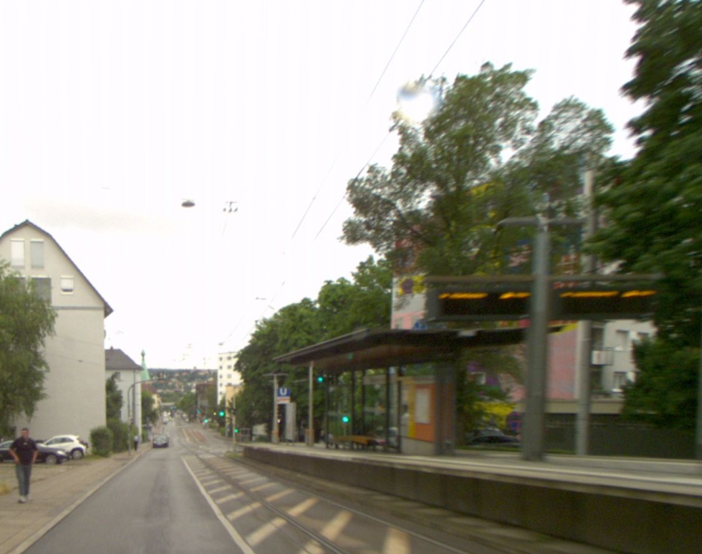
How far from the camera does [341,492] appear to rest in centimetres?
1745

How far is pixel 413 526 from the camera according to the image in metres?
12.6

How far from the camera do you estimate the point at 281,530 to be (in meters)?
13.6

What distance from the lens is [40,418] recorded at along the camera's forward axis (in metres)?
40.2

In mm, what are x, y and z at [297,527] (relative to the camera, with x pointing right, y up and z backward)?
(-1102, -5721, -13996)

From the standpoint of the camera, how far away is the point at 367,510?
15196mm

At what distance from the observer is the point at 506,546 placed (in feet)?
30.9

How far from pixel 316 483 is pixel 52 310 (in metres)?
26.5

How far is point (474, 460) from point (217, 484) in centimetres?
1470

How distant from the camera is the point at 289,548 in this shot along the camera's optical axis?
11164 millimetres

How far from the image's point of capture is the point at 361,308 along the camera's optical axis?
66177 mm

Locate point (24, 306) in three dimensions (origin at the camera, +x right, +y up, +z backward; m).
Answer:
(-19.63, -0.98, -34.87)

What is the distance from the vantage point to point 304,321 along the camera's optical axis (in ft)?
225

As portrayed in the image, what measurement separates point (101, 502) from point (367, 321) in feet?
160

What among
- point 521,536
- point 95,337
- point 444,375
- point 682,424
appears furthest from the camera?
point 95,337

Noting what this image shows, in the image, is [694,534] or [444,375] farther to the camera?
[444,375]

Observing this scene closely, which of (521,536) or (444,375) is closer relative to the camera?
(521,536)

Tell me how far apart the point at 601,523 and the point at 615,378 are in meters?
39.2

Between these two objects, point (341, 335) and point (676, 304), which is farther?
point (341, 335)

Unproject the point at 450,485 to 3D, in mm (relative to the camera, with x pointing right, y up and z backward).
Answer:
(2241, -4751, -14930)

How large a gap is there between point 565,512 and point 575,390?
115 feet

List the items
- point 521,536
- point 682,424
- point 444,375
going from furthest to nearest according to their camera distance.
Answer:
point 682,424 → point 444,375 → point 521,536

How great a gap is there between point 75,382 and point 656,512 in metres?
39.8
